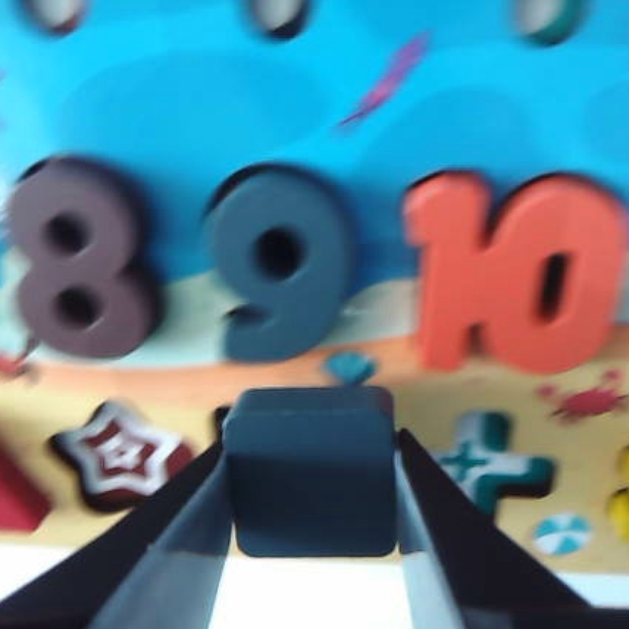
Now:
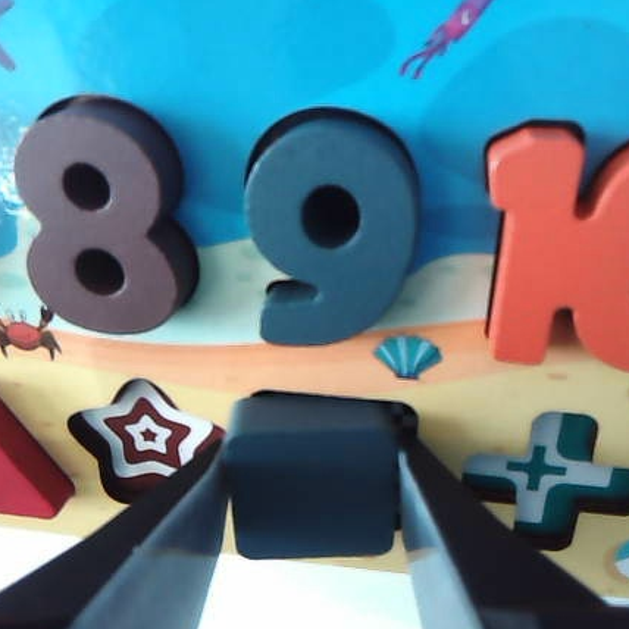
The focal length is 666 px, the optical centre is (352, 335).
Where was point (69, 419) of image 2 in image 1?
[46, 441]
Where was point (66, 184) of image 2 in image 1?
[48, 232]
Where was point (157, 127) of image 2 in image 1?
[127, 181]
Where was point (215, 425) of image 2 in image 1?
[181, 439]
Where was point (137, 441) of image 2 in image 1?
[107, 459]
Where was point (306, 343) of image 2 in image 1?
[262, 361]
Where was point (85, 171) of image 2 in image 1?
[66, 220]
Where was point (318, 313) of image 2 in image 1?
[272, 335]
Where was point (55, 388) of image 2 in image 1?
[33, 413]
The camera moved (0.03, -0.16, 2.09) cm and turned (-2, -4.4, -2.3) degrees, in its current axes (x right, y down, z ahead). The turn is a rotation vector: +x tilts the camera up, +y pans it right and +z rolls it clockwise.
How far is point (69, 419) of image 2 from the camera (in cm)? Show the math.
Same point in image 1: (46, 441)
Lens distortion: small
Corrected for the turn = (46, 441) rotated by (2, 4.4, 2.3) degrees = (104, 403)
Disparity in x = 104 - 69 = 35 px
Pixels from centre = 104 - 352 = -248 px
Depth = (focal length × move right - pixels from centre × move ahead) / disparity = (666 × 0.03 - (-248) × 2.09) / 35 = (19.98 - (-518.32)) / 35 = 538.3 / 35 = 15.4 cm
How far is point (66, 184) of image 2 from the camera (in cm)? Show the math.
Same point in image 1: (48, 232)
Lens distortion: small
Corrected for the turn = (48, 232) rotated by (2, 4.4, 2.3) degrees = (111, 201)
Disparity in x = 111 - 66 = 45 px
Pixels from centre = 111 - 352 = -241 px
Depth = (focal length × move right - pixels from centre × move ahead) / disparity = (666 × 0.03 - (-241) × 2.09) / 45 = (19.98 - (-503.69)) / 45 = 523.67 / 45 = 11.6 cm
